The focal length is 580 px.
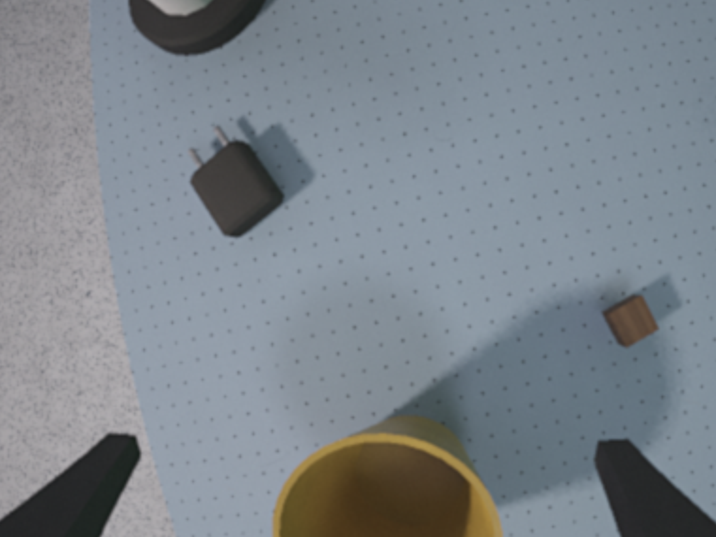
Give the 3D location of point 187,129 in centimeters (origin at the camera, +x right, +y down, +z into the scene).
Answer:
(-10.0, -8.1, 32.5)

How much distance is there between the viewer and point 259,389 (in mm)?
312

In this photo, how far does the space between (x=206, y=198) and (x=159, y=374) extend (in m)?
0.108

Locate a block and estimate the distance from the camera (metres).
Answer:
[630, 321], 0.256 metres

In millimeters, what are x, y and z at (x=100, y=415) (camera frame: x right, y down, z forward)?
(-516, 283, 1057)

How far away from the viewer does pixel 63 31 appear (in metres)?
1.109

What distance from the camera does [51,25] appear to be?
3.665 ft

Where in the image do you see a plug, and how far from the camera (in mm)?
[234, 187], 293 mm

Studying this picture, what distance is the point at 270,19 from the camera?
31.7cm

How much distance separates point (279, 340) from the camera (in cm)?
31.0

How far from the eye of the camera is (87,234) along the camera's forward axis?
107.1 cm

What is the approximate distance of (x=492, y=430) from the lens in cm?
28.6

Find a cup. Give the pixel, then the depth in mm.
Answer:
(389, 530), 282 mm

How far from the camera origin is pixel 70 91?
1.095 metres
